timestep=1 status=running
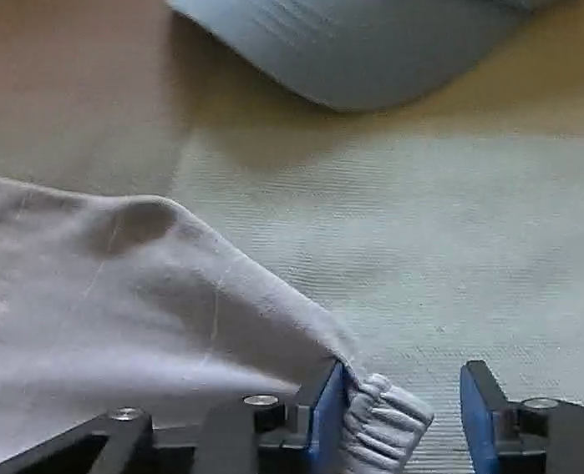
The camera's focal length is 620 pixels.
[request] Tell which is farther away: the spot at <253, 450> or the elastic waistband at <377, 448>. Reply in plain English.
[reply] It would be the elastic waistband at <377, 448>.
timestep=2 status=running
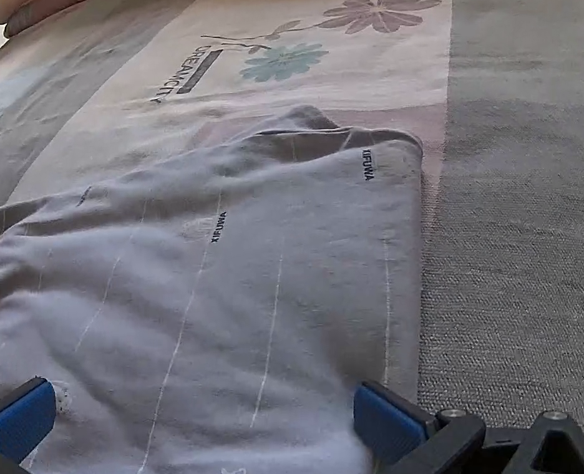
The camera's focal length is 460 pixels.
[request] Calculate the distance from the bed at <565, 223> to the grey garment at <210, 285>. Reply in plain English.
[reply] About 158 millimetres apart.
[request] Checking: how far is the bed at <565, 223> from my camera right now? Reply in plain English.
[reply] Roughly 173 millimetres.
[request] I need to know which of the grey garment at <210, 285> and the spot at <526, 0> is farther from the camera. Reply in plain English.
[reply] Looks like the spot at <526, 0>.
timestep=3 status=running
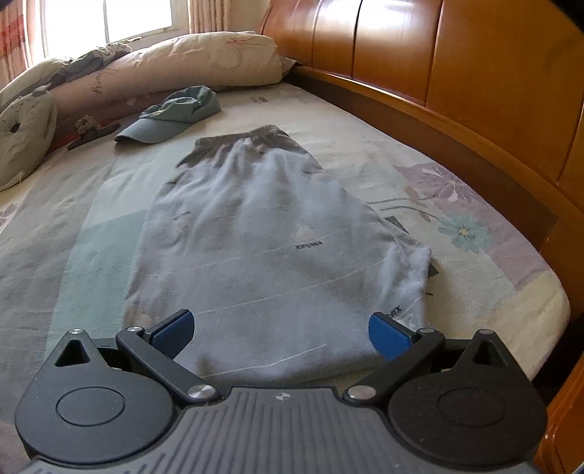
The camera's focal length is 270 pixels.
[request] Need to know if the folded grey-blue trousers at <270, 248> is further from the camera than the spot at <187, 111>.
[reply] No.
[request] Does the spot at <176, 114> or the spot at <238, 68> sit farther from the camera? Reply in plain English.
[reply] My answer is the spot at <238, 68>.
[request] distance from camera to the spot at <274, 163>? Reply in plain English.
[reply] It's about 283 millimetres away.
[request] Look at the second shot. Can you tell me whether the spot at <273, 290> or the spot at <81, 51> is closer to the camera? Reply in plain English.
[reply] Closer: the spot at <273, 290>
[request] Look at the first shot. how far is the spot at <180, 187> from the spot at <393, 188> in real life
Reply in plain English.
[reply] 80 millimetres or so.
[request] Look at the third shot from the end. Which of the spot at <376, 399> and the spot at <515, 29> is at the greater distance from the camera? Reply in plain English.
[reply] The farther one is the spot at <515, 29>.
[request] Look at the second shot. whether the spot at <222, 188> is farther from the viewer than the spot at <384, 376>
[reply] Yes.
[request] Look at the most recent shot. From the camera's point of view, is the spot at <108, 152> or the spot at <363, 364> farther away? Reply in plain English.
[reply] My answer is the spot at <108, 152>.
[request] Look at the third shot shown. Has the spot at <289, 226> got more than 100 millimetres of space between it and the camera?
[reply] Yes.
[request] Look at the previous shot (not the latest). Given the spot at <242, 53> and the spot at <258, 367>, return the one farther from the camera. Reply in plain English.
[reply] Farther: the spot at <242, 53>
